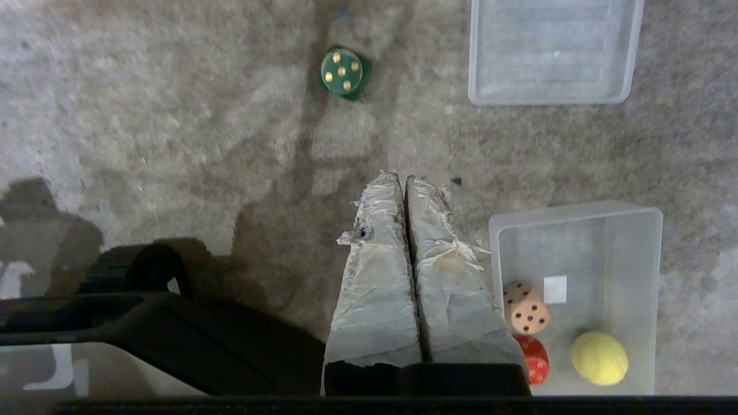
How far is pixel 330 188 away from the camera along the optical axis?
488mm

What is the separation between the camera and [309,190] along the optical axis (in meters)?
0.49

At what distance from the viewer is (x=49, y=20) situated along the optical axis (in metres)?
0.46

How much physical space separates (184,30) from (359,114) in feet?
0.77

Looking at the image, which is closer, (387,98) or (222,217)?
(387,98)

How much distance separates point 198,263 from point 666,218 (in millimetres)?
631

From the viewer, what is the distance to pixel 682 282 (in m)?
0.50

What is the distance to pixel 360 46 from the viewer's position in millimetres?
441

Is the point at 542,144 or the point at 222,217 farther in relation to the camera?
the point at 222,217

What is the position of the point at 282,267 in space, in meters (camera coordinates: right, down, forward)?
(-0.123, 0.077, 0.523)

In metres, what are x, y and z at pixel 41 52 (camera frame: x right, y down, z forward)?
(-0.414, -0.202, 0.466)

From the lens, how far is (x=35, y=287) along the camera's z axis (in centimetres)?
55.8

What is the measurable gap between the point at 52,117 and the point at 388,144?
1.456 feet

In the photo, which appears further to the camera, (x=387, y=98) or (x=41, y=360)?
(x=387, y=98)

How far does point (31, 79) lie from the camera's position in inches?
18.71

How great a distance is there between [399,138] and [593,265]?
0.31m

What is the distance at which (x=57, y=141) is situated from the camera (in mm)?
495

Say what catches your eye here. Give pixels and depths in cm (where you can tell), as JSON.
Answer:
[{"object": "beige die", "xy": [526, 308], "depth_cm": 46.2}, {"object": "clear plastic box", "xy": [576, 230]}, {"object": "red die", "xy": [534, 358]}, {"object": "ribbed lid", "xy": [553, 51], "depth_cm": 42.7}, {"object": "yellow-green tennis ball", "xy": [599, 357], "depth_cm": 47.0}, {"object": "loose die", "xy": [344, 71], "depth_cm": 40.1}]
